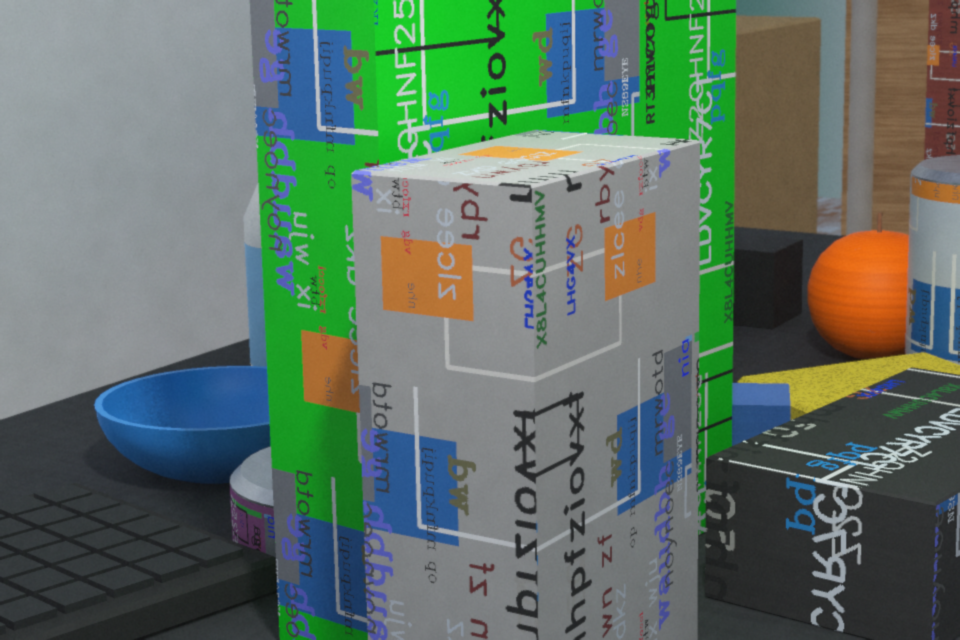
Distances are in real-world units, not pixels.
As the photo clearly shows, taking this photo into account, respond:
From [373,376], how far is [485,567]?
0.203 feet

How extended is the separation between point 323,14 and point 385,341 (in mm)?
103

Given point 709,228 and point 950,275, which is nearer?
point 709,228

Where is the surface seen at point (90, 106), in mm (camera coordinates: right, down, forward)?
(-222, -121, 1078)

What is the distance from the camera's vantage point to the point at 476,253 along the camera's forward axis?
0.506m

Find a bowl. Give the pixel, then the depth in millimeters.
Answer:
[189, 408], 853 millimeters

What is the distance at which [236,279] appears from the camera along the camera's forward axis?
47.40 inches

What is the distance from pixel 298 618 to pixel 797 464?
174 mm

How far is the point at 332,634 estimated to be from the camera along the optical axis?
23.93 inches

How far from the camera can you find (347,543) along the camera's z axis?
595 millimetres

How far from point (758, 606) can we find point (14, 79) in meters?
0.564

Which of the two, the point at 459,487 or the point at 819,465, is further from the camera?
the point at 819,465

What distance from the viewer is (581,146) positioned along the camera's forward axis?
561 mm

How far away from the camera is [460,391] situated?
0.518 metres

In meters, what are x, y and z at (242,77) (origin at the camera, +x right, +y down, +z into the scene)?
(-0.149, -0.152, 1.188)

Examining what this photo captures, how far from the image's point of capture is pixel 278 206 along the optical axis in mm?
587

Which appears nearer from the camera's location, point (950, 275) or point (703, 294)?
point (703, 294)

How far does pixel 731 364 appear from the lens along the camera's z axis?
72.2cm
